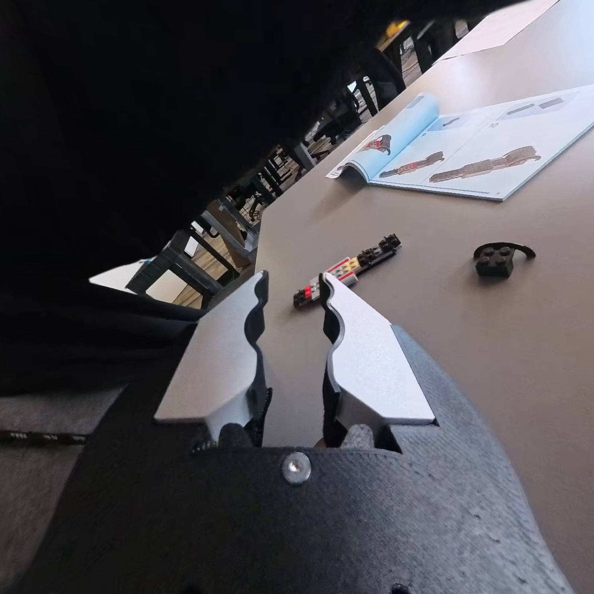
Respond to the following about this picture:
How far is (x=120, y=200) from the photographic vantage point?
0.364 feet

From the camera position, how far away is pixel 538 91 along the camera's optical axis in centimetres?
24.3

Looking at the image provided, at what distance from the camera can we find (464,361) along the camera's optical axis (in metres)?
0.139

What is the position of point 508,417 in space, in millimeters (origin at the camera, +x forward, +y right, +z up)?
(113, 96, -55)

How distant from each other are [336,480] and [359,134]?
62.9cm

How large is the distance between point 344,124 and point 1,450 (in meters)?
3.193

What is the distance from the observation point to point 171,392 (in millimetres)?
69

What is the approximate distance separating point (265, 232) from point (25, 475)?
46.0cm

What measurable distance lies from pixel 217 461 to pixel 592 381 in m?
0.149

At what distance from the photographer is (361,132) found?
1.727 ft

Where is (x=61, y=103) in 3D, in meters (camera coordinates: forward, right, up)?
(0.082, -0.077, 0.063)

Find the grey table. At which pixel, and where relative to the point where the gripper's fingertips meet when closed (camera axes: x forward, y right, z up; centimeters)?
(482, 353), offset (-1.7, 10.2, -4.6)

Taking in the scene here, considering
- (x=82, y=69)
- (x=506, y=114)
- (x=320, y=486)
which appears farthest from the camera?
(x=506, y=114)

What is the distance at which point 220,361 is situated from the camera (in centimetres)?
7.8

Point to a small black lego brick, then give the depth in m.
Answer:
[493, 262], 0.153 m

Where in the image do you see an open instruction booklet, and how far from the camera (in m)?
(466, 151), 0.255 m

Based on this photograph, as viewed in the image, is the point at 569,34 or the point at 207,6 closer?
the point at 207,6

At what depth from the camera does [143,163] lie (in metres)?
0.097

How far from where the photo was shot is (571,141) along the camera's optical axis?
182 millimetres

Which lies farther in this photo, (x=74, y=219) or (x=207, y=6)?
(x=74, y=219)
